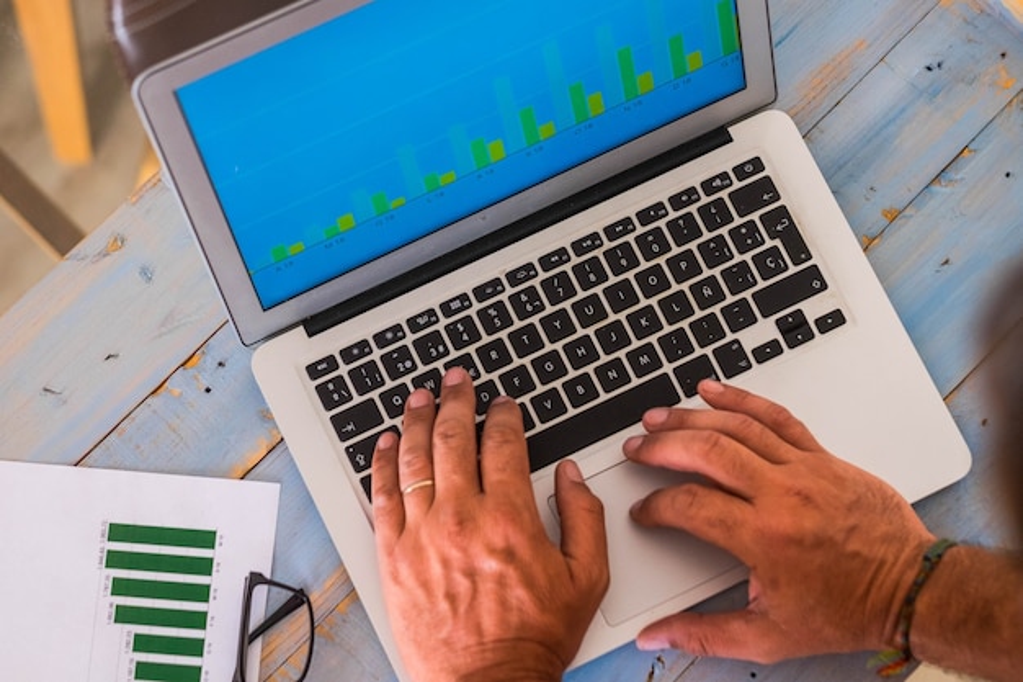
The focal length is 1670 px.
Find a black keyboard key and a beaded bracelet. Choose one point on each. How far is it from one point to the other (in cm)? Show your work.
Black keyboard key: at (600, 421), depth: about 88.8 cm
Beaded bracelet: at (906, 614), depth: about 85.0 cm
Difference across the image: about 18.1 cm
Depth difference = 88.8 - 85.0 = 3.8 cm
Straight-line distance = sqrt(difference across the image^2 + depth difference^2) = sqrt(18.1^2 + 3.8^2) = 18.5 cm
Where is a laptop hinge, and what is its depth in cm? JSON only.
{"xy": [518, 229], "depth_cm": 90.7}
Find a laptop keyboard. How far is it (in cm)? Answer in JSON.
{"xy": [600, 321], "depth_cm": 89.4}
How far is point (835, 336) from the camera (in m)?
0.899
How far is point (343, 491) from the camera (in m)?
0.885
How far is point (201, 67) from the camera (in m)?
0.779
